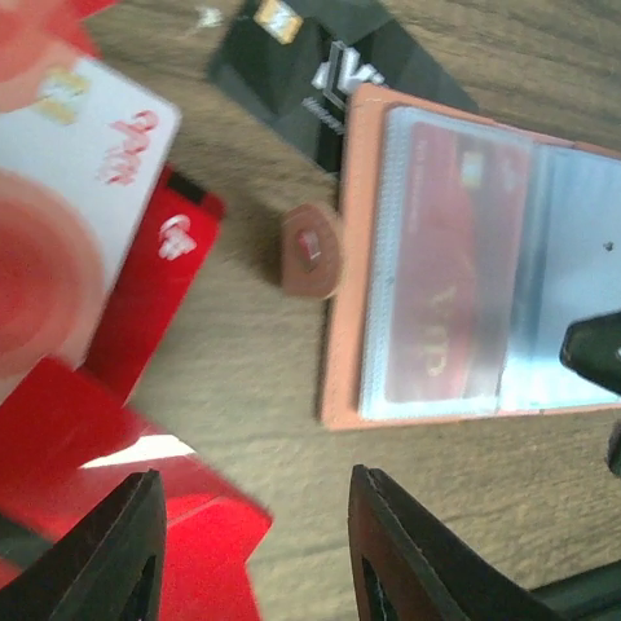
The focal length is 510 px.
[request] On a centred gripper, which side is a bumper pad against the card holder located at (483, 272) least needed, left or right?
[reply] left
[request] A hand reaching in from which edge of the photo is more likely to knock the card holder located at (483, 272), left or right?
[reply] right
